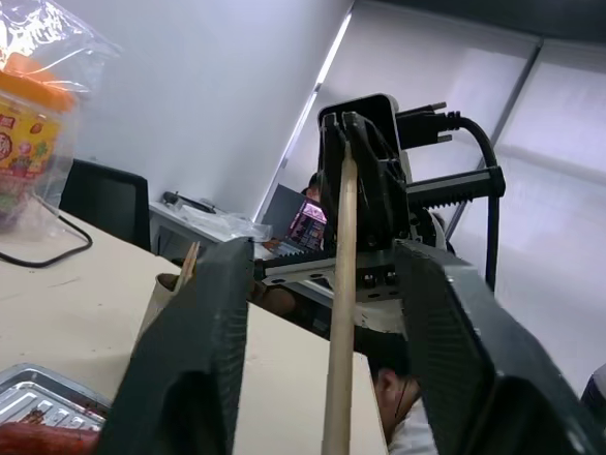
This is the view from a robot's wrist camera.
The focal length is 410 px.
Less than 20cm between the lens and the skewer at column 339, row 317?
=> yes
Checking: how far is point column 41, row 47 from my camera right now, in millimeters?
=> about 534mm
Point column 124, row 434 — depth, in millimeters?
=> about 56mm
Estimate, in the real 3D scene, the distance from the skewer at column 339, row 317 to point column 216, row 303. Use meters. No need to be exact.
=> about 0.04m
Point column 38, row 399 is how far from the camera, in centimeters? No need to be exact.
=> about 28cm
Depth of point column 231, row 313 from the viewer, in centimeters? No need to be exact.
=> about 7cm
